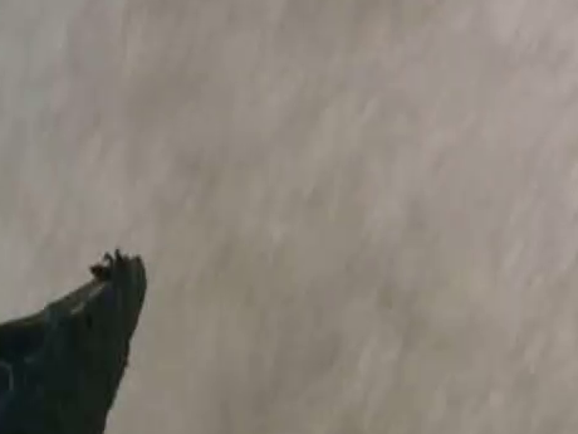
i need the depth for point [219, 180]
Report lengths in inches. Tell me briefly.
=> Around 13.6 in.
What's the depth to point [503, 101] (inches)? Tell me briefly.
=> Somewhere near 15.3 in.
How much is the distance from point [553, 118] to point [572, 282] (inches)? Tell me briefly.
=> About 3.4 in apart.
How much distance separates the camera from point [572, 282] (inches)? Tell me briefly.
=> 13.8 in.
